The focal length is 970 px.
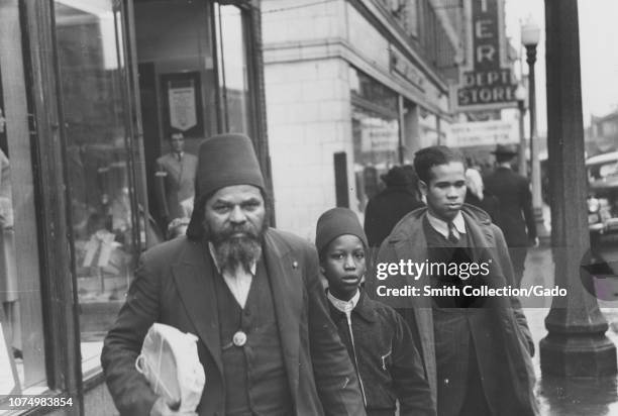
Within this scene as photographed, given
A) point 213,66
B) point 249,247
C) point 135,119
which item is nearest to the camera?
point 249,247

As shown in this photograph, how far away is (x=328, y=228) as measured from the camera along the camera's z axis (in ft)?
13.7

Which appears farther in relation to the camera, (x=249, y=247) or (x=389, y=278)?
(x=389, y=278)

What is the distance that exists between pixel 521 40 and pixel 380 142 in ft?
12.3

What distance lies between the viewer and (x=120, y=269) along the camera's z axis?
6988mm

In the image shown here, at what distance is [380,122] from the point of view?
1040cm

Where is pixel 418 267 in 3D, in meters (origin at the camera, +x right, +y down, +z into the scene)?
(0.51, 0.28, 4.50)

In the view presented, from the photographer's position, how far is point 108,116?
6.91m

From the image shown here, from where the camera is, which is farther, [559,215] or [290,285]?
[559,215]

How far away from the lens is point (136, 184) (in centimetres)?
704

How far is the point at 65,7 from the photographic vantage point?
6117 mm

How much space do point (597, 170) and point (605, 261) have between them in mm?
639

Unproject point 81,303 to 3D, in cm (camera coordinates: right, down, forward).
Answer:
(-146, 61, 621)

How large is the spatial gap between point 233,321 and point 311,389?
1.11 feet

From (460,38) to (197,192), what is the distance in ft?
11.4

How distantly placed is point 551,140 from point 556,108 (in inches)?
9.4

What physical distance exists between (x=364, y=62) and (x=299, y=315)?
6754mm

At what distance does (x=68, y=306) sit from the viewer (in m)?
5.46

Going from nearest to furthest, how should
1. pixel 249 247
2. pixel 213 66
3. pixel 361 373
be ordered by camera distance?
pixel 249 247
pixel 361 373
pixel 213 66

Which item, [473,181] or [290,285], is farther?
[473,181]

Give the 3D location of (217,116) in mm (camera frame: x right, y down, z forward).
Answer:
(-913, -913, 9664)

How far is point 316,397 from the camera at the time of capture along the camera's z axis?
314 cm

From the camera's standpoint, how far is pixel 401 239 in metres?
4.54
